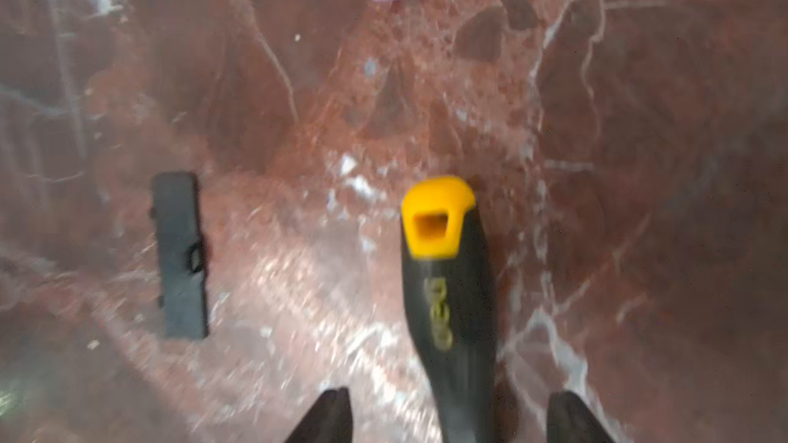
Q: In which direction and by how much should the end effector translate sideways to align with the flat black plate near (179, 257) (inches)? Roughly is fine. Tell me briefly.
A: About 4 in to the left, I think.
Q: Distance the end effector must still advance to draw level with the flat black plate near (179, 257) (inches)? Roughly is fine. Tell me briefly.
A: Roughly 2 in ahead of the tips.
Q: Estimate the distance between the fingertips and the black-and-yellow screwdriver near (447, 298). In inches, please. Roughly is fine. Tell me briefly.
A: 1 in from the fingertips.
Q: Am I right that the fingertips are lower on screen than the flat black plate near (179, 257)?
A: Yes.
